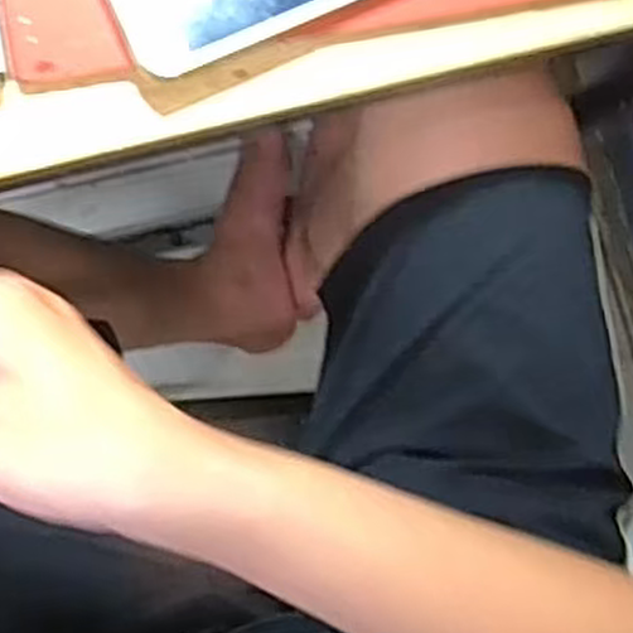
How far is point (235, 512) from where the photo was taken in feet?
0.972

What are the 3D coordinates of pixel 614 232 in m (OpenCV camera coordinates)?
(0.340, -0.097, 1.142)

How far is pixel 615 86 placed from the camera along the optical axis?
0.719m

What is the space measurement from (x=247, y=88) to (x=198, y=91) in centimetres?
2.0

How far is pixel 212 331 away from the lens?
87.1 centimetres

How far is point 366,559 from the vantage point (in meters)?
0.309

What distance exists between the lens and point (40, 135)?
0.360m

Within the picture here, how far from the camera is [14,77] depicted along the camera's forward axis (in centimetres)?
35.4

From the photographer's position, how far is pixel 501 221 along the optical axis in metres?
0.482

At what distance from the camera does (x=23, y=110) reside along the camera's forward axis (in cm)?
35.8

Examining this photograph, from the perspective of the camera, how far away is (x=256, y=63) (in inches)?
14.53

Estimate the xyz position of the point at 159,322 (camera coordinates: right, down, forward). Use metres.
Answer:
(-0.128, 0.005, 0.745)

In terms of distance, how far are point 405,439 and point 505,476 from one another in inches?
2.07

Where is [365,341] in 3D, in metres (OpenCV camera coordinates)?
(0.024, 0.013, 0.511)
